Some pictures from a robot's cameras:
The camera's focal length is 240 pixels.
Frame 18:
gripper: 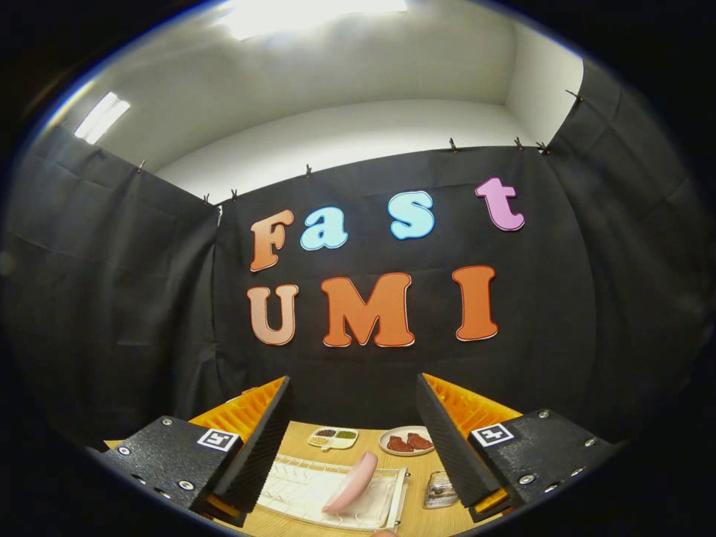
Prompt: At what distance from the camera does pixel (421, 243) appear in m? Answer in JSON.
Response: {"result_m": 0.849}

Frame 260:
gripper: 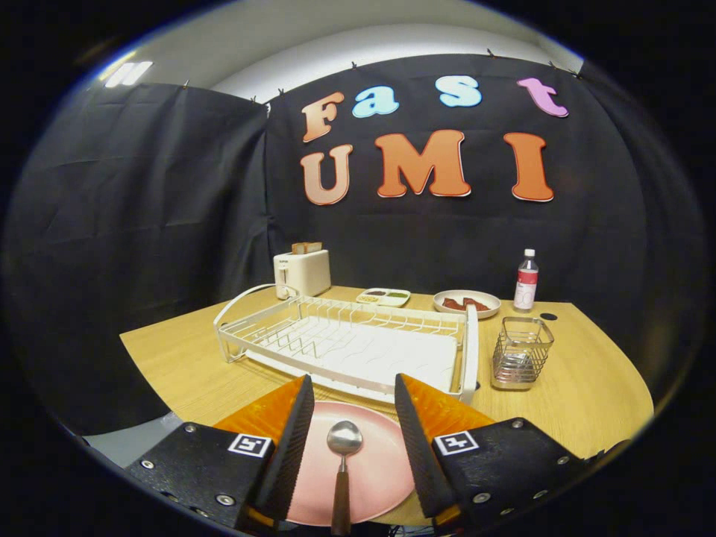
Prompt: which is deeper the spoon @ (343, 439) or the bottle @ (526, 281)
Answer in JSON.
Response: {"result": "bottle"}

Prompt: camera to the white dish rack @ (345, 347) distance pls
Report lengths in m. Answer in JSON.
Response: {"result_m": 0.394}

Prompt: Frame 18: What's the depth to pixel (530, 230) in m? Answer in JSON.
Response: {"result_m": 0.746}

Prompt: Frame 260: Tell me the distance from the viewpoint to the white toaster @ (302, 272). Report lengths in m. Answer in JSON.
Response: {"result_m": 0.670}

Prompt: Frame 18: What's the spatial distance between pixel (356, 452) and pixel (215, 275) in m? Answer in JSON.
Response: {"result_m": 1.101}

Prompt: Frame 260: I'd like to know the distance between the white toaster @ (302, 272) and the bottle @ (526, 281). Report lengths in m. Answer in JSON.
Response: {"result_m": 0.607}

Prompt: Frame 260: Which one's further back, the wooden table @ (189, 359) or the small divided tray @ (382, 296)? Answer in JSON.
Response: {"result": "small divided tray"}

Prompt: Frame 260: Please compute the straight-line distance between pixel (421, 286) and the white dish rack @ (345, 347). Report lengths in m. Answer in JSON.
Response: {"result_m": 0.522}

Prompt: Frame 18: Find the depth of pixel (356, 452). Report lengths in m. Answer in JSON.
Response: {"result_m": 0.503}

